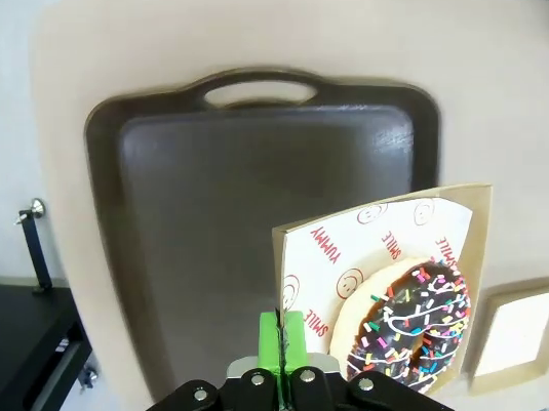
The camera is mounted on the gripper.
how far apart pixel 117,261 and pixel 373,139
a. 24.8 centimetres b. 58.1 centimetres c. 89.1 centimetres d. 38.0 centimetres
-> a.
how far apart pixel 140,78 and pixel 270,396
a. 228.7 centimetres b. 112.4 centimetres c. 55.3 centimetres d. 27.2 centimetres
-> d.
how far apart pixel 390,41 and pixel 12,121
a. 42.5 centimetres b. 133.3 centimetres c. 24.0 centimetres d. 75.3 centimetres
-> b.
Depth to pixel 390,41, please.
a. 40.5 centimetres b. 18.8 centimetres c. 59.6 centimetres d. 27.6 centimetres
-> d.
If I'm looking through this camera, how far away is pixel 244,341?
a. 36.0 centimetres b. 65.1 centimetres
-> a.
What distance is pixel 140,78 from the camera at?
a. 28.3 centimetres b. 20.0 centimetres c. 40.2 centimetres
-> a.
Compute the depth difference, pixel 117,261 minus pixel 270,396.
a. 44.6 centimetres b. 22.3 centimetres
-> b.
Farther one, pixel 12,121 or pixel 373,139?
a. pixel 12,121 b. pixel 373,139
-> a.
